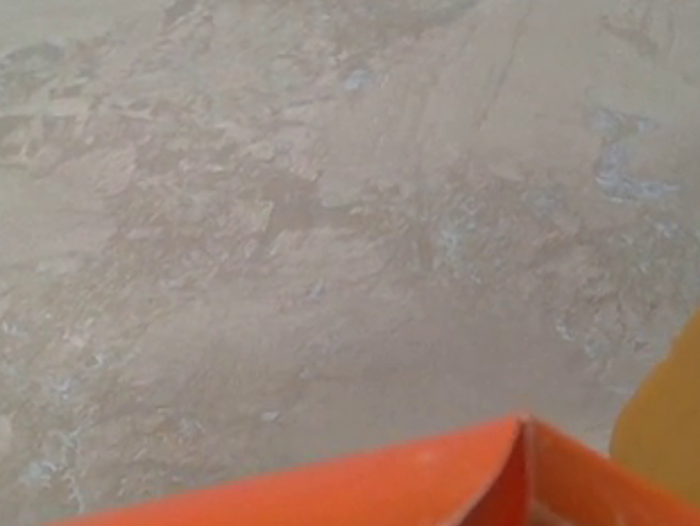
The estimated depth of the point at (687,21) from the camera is 16.6 in.
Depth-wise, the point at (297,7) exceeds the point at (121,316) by 4.7 in.
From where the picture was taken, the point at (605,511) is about 2.4 in away.
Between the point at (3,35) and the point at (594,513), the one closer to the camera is the point at (594,513).
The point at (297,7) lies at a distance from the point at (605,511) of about 15.4 in.
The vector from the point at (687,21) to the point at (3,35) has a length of 12.6 in.
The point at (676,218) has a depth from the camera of 13.4 in.
